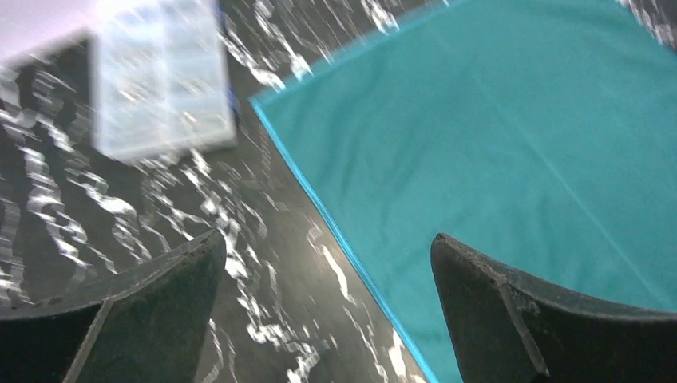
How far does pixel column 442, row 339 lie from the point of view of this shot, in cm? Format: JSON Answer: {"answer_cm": 33.5}
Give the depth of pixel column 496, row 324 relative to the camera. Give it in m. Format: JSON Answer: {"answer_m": 0.090}
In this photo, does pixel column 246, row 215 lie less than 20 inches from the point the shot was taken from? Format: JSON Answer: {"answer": true}
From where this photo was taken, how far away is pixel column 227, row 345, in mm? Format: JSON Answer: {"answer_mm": 330}
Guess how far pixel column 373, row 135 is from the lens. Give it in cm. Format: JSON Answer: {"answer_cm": 39.7}
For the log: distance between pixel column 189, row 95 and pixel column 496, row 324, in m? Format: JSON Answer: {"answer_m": 0.374}
